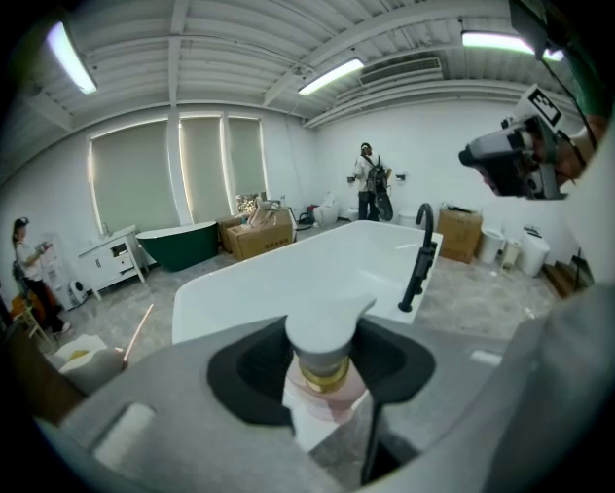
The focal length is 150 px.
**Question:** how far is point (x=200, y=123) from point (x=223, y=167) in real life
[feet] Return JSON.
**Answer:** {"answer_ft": 3.3}

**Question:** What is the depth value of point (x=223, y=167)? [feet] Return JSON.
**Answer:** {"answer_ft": 8.3}

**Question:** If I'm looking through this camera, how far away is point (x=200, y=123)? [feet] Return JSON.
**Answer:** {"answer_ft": 6.4}

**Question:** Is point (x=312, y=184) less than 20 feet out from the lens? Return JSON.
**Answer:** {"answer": true}

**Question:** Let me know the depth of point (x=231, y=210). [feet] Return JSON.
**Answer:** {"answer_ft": 9.4}

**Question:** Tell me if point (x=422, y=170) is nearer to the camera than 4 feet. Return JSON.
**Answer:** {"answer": false}

